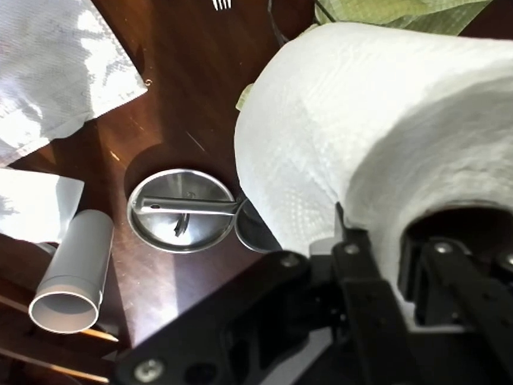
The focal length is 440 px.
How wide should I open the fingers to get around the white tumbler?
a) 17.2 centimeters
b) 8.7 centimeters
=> b) 8.7 centimeters
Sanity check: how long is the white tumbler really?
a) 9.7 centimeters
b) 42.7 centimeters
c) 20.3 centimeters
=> c) 20.3 centimeters
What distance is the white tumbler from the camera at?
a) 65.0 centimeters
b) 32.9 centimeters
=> a) 65.0 centimeters
